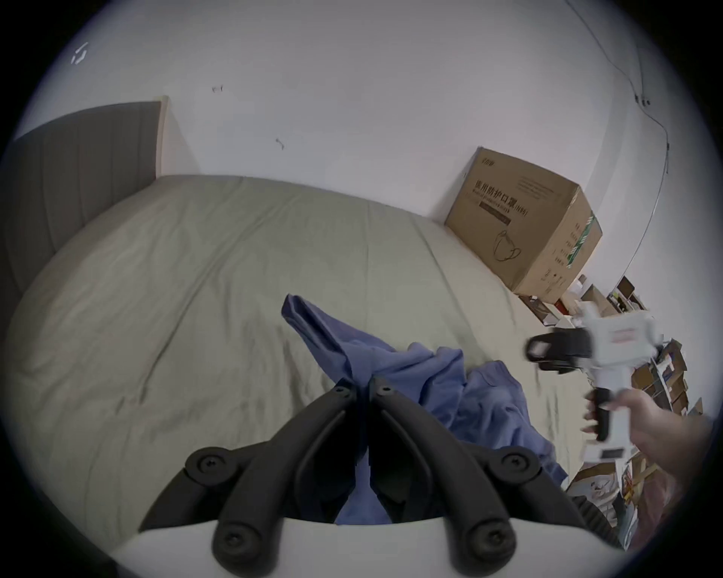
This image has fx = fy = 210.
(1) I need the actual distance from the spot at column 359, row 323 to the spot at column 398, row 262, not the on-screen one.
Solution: 25.1 cm
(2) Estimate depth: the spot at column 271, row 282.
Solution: 32.7 cm
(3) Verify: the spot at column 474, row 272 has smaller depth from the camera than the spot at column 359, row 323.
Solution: nope
